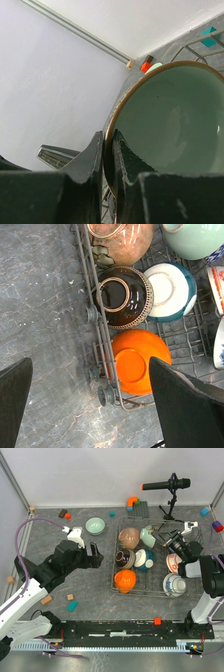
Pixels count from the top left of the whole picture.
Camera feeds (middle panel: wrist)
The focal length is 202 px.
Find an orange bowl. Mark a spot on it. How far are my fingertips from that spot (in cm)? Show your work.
Where the fingertips would meet: at (89, 361), depth ≈ 14.9 cm
Orange bowl: at (134, 364), depth ≈ 30.6 cm
Forward = object depth - fingertip depth = 30.6 - 14.9 = 15.7 cm
Right of the fingertips ≈ 6.5 cm
Down from the fingertips ≈ 2.3 cm
Straight-line distance = √(forward² + right² + down²) = √(15.7² + 6.5² + 2.3²) = 17.1 cm
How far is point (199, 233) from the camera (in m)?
0.289
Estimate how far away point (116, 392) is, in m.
0.300
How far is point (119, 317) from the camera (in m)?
0.323
